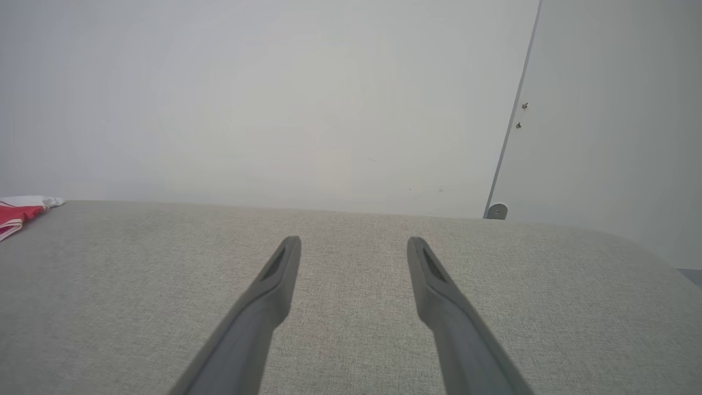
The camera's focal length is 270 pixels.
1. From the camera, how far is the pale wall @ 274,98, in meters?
about 0.482 m
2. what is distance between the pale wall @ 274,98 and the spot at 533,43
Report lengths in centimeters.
about 44.1 cm
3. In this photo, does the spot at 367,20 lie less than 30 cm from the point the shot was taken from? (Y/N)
N
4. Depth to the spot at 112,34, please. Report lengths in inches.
about 17.6 in
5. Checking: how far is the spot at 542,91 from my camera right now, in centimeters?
about 47.2 cm
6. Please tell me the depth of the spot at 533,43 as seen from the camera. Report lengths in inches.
about 17.0 in
